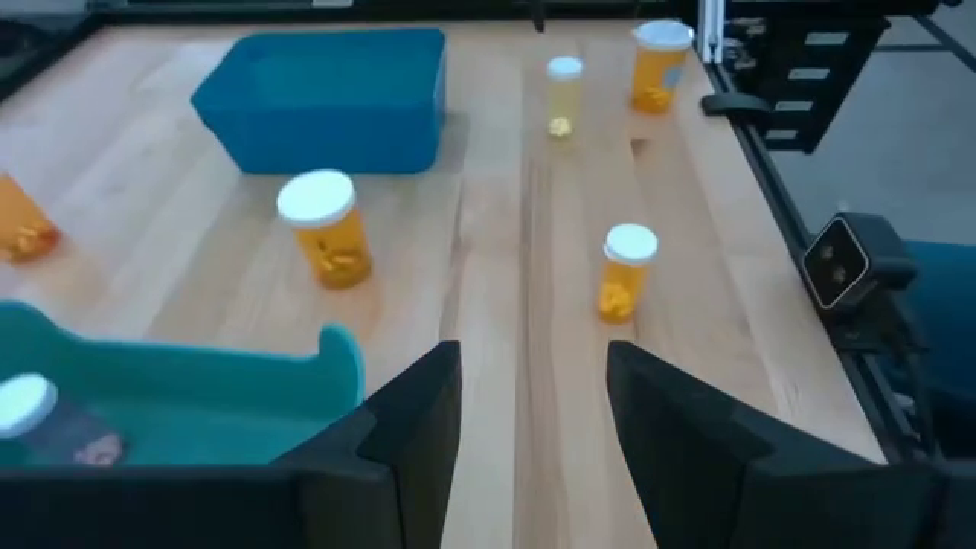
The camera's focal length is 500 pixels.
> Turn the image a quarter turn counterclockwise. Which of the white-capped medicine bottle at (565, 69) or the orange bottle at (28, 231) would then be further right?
the orange bottle
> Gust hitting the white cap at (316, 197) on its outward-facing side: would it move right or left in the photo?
right
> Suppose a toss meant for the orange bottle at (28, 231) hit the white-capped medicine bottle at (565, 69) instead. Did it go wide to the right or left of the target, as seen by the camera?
right
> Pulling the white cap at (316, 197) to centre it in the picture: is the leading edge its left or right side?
right
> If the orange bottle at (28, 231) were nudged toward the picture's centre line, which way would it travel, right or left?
right
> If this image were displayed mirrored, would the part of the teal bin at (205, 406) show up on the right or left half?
right
